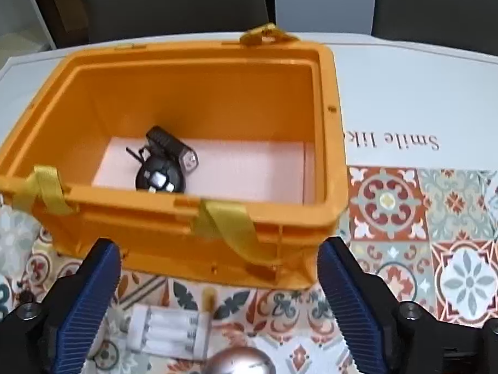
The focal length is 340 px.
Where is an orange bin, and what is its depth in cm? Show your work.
Position in the image: (269, 86)
Edges: (163, 274), (175, 42)
Span in the image = sqrt((175 - 163)^2 + (274 - 42)^2) = 232 px
Actual span ≈ 23.4 cm
Depth = focal length * actual span / span in the image = 340 * 23.4 / 232 = 34.3 cm
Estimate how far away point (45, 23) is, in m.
1.09
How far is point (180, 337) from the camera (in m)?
0.28
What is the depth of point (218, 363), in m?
0.24
